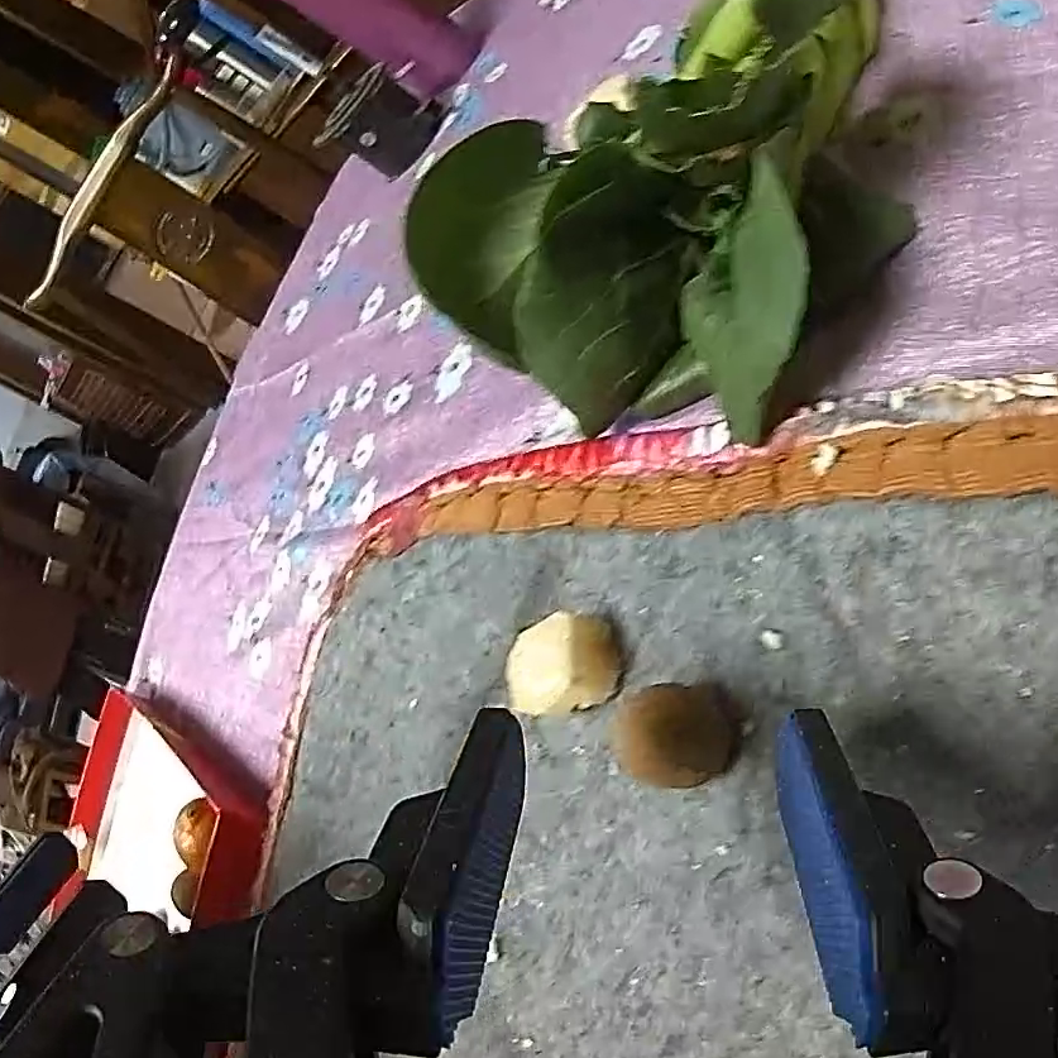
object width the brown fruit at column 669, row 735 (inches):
1.0
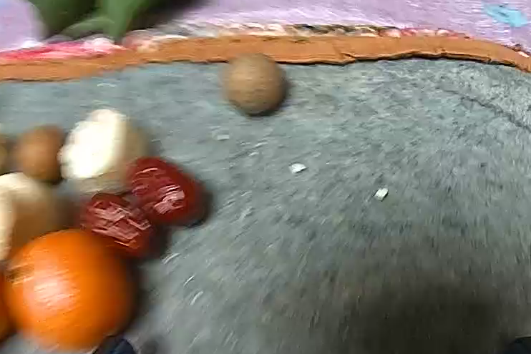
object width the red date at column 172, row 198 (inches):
0.7
